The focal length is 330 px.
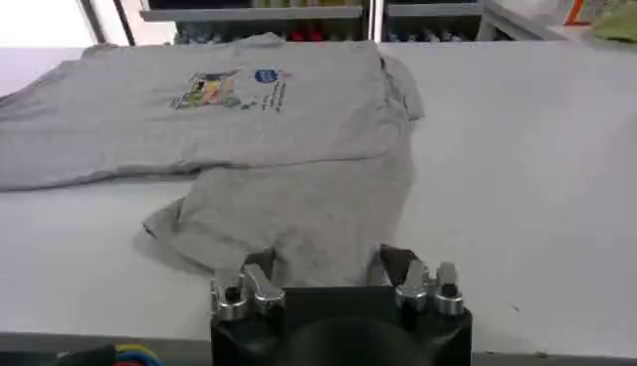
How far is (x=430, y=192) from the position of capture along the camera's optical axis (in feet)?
0.948

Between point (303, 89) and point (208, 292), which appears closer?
point (208, 292)

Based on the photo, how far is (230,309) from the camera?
5.16 inches

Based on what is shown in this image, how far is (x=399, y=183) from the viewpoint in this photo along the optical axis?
29.7 centimetres

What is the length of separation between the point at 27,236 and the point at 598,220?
45.3cm

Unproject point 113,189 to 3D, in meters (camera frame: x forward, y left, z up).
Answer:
(0.303, 0.193, 0.000)

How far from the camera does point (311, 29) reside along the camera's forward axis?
4.544 ft

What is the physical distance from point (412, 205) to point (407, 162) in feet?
0.201

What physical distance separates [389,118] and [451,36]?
1158 millimetres

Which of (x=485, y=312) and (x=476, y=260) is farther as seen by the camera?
(x=476, y=260)

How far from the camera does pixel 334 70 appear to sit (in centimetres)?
52.1

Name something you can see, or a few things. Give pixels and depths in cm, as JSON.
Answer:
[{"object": "cloth", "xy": [318, 240], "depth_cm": 23.7}]

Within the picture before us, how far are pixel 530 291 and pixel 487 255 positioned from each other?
0.035 m

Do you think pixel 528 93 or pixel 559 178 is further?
pixel 528 93

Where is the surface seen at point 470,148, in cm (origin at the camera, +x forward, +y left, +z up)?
(34.2, -15.4, 4.2)

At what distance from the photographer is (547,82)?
473 mm

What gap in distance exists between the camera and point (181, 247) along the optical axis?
24.1 cm

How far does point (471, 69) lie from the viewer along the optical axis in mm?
518
